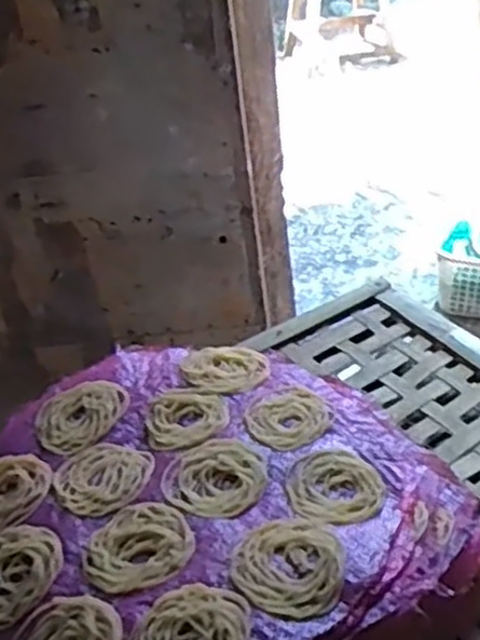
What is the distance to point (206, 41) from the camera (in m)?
1.221

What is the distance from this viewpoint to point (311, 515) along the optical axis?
0.586 meters

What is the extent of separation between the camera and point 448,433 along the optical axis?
2.325 feet

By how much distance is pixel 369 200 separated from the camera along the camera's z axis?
2847 mm

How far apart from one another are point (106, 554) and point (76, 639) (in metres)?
0.065

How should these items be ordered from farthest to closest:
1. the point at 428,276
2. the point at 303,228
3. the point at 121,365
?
the point at 303,228 > the point at 428,276 > the point at 121,365

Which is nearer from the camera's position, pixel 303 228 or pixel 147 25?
pixel 147 25

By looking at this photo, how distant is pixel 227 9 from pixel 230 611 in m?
0.942

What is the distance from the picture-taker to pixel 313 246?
2680 mm

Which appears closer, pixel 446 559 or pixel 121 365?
pixel 446 559

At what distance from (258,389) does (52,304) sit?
863 millimetres

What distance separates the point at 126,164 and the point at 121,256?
0.593ft

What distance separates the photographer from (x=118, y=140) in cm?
131.9

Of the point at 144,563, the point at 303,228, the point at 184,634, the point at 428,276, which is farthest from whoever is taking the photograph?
the point at 303,228

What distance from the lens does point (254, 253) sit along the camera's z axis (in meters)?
1.471

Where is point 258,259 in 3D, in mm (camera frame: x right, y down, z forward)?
(34, -112, 1493)

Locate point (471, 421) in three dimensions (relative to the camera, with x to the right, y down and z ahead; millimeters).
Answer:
(205, 89, 712)

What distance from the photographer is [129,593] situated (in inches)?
21.43

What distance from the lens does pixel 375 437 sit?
661 mm

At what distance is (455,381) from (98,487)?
0.336 metres

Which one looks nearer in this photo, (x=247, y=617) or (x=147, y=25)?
(x=247, y=617)

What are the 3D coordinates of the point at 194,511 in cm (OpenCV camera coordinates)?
(-3.2, 13.7, 60.3)

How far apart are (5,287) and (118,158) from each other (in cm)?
31.8
